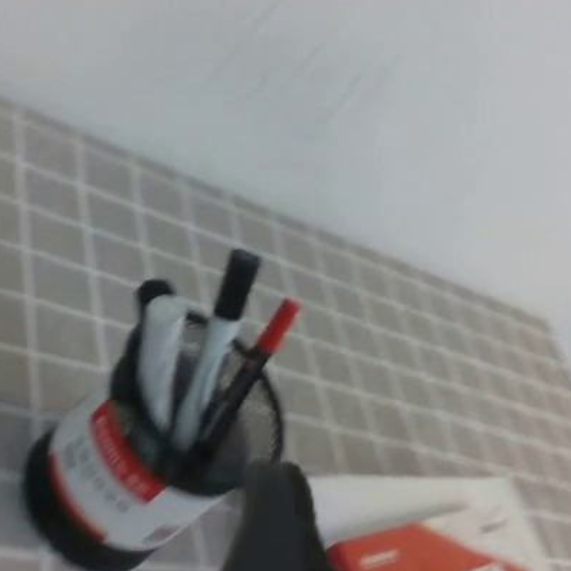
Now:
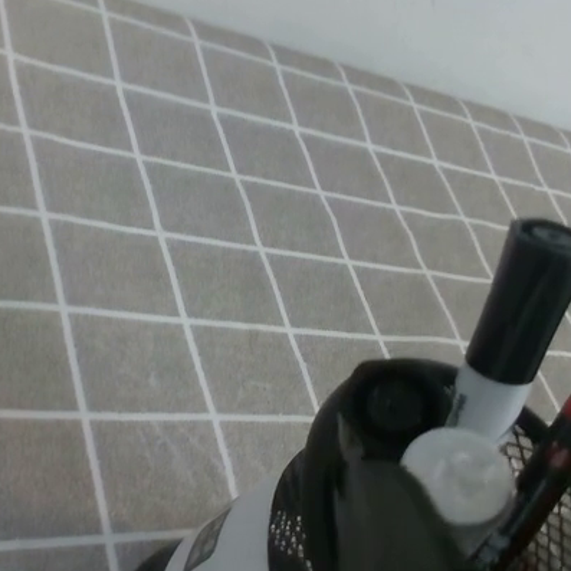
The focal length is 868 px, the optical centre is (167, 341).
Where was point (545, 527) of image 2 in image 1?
[248, 406]
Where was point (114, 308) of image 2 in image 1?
[57, 304]
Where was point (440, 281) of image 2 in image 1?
hidden
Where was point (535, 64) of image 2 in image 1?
[366, 210]
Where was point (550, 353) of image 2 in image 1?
[338, 387]
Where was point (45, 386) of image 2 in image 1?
[13, 334]
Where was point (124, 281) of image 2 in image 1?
[66, 291]
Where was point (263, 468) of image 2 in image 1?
hidden
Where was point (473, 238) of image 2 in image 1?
hidden
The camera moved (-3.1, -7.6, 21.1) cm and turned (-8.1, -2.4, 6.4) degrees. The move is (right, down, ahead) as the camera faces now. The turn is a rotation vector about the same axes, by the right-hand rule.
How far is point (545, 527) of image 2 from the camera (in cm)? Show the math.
In image 1: (248, 406)
Lens distortion: small
Corrected for the turn = (248, 406) rotated by (8.1, 2.4, -6.4) degrees = (285, 272)
Parallax in x = 285 - 545 = -260 px
Pixels from centre = 285 - 167 = 118 px
Depth = (focal length * move right - pixels from centre * move ahead) / parallax = (868 * (-3.1) - 118 * 21.1) / (-260) = (-2690.8 - 2489.8) / (-260) = -5180.6 / (-260) = 19.9 cm
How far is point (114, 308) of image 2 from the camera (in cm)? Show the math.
In image 1: (57, 304)
Lens distortion: small
Corrected for the turn = (57, 304) rotated by (8.1, 2.4, -6.4) degrees = (82, 191)
Parallax in y = 191 - 308 = -117 px
Pixels from centre = 191 - 341 = -150 px
Depth = (focal length * move down - pixels from centre * move ahead) / parallax = (868 * (-7.6) - (-150) * 21.1) / (-117) = (-6596.8 - (-3165)) / (-117) = -3431.8 / (-117) = 29.3 cm
